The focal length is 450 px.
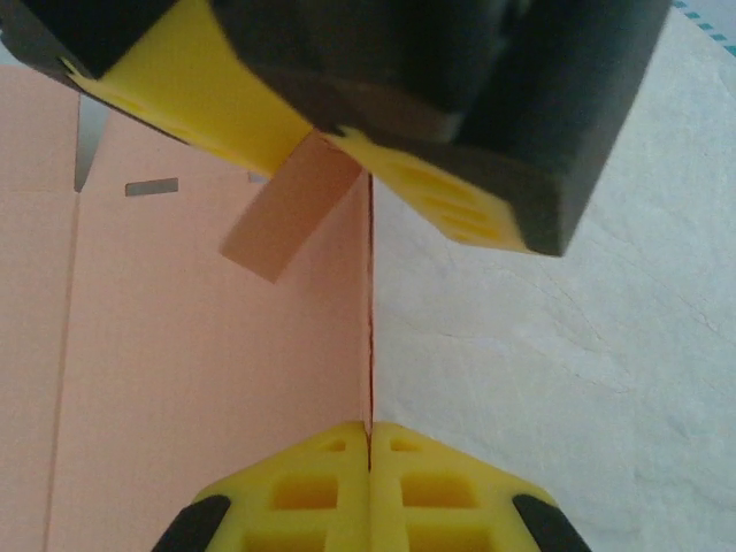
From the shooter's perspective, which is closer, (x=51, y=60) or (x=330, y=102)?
(x=330, y=102)

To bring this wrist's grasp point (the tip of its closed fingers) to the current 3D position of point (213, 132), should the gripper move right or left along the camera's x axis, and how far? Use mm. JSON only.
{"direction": "left", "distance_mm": 30}

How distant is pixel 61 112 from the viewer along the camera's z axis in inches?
6.84

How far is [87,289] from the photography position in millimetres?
160

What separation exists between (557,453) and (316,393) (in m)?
0.113

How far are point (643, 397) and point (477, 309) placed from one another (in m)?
0.092

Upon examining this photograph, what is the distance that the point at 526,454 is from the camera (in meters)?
0.190

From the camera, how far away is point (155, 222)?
169mm

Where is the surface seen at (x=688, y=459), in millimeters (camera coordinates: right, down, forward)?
(152, 85, 208)

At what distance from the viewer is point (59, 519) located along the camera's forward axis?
0.460ft

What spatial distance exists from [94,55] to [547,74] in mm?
63

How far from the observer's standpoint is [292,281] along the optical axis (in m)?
0.162

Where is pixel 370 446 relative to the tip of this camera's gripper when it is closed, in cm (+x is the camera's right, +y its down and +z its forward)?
(0.0, -0.6, -1.4)

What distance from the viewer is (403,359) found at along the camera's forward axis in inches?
7.44

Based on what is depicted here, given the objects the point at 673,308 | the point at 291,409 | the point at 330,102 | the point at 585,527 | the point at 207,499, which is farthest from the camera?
the point at 673,308

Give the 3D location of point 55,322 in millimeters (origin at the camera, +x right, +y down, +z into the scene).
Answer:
(-106, 16, 155)

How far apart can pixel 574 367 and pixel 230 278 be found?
15.8 cm

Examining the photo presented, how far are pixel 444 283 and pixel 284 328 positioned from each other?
0.080 metres

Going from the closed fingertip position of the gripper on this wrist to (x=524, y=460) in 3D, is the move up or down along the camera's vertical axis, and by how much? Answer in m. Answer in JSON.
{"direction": "down", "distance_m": 0.042}

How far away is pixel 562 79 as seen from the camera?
0.122ft

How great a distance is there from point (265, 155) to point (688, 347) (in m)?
0.235

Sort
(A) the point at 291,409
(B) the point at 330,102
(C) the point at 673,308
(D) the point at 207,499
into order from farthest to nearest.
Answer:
(C) the point at 673,308 → (A) the point at 291,409 → (D) the point at 207,499 → (B) the point at 330,102

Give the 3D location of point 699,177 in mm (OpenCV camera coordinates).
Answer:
(199, -59, 264)

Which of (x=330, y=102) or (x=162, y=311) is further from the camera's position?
(x=162, y=311)

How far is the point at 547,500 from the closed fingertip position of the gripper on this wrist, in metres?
0.039

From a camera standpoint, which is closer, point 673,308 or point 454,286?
point 454,286

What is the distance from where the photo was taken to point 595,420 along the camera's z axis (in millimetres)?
203
